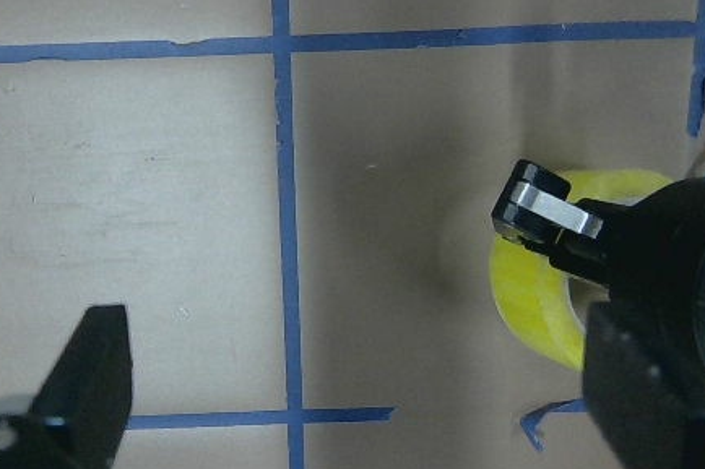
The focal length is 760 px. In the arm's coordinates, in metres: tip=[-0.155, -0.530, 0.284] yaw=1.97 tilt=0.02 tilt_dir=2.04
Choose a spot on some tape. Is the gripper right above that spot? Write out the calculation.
Tape: at (531, 289)
Spot straight below the gripper: (320, 104)
Error right in the picture ≈ 0.106 m
Error up in the picture ≈ -0.089 m
Picture right, in the arm's axes = (cos(yaw), sin(yaw)) = (cos(1.97), sin(1.97)) = (-0.389, 0.921)
Picture up, in the arm's axes = (-sin(yaw), cos(yaw)) = (-0.921, -0.389)
Move = error right × picture right + error up × picture up = 0.106 × (-0.389, 0.921) + (-0.089) × (-0.921, -0.389) = (0.041, 0.132) m
Goal = tip + move = (-0.155, -0.530) + (0.041, 0.132) = (-0.114, -0.398) m
Length of the move = √(0.041² + 0.132²) = 0.138 m
Lined up (within 0.02 m)? 0.138 ≥ 0.02, so no
